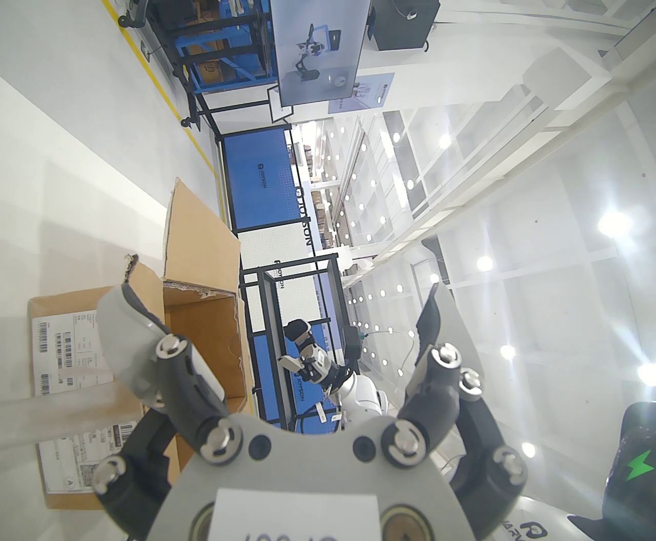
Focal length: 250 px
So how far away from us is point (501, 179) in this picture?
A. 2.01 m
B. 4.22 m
B
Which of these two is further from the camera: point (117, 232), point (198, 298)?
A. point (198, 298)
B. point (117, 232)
A
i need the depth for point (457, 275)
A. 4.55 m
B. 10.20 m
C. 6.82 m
A
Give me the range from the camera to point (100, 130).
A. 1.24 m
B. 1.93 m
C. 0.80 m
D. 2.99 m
A
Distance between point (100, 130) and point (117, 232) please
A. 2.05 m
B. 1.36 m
B
